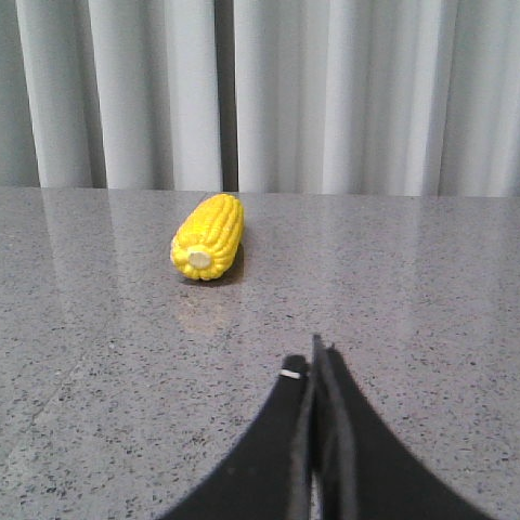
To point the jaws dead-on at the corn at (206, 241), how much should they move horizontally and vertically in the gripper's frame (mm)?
Move the gripper 82 mm to the left and 70 mm down.
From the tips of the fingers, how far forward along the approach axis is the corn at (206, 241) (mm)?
Roughly 293 mm.
